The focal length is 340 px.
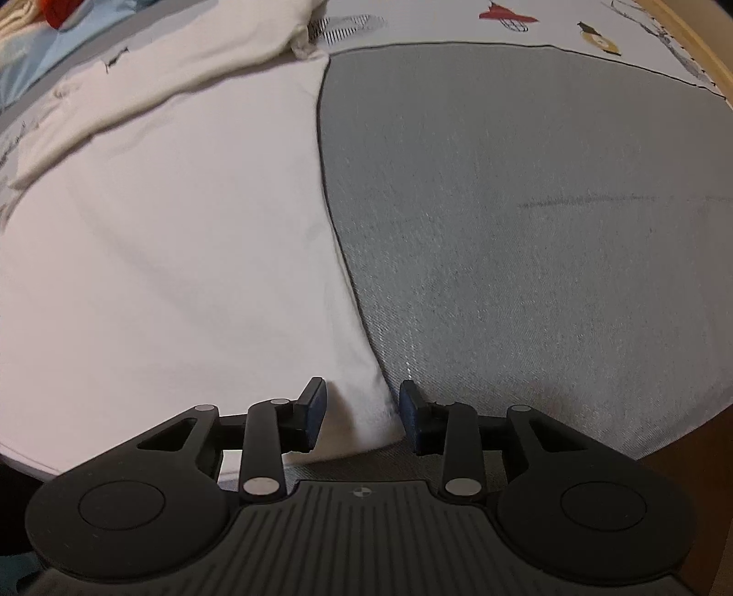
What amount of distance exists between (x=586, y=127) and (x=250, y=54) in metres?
0.305

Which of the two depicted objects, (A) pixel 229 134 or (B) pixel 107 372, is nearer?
(B) pixel 107 372

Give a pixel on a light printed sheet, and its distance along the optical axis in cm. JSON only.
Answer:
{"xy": [458, 23], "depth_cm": 26.1}

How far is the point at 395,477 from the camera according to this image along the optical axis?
0.528ft

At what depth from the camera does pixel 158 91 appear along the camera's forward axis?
0.817 ft

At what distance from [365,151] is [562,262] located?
0.148m

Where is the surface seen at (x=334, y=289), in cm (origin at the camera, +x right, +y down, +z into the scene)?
(-1.7, -0.9, 19.1)

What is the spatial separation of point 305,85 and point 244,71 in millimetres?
74

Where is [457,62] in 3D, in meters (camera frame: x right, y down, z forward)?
(0.083, -0.217, 0.241)

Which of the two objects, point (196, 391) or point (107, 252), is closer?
point (196, 391)

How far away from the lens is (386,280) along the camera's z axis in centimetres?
19.0

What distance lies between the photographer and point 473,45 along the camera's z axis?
9.76 inches

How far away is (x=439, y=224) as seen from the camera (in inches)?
7.76

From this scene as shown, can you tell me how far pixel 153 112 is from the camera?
250mm

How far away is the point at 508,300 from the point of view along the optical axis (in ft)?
0.596

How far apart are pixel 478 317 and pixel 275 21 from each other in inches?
12.70

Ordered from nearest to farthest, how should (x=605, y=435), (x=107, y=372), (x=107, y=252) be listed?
1. (x=605, y=435)
2. (x=107, y=372)
3. (x=107, y=252)

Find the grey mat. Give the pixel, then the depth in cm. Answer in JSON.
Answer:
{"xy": [526, 229], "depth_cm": 19.2}

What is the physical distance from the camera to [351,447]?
16.7cm
